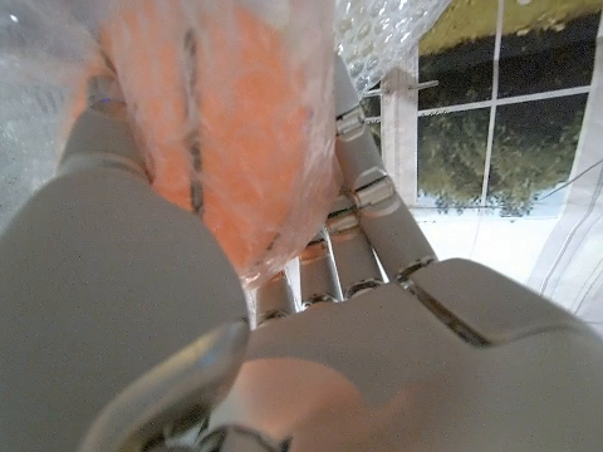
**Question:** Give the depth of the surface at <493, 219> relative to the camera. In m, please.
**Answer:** 0.369

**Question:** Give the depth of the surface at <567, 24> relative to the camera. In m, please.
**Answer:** 0.283

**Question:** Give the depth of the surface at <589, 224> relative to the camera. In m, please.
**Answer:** 0.345

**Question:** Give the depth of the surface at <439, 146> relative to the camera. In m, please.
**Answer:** 0.352

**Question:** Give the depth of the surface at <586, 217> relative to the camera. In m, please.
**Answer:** 0.341

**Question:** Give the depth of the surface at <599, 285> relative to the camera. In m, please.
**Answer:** 0.400

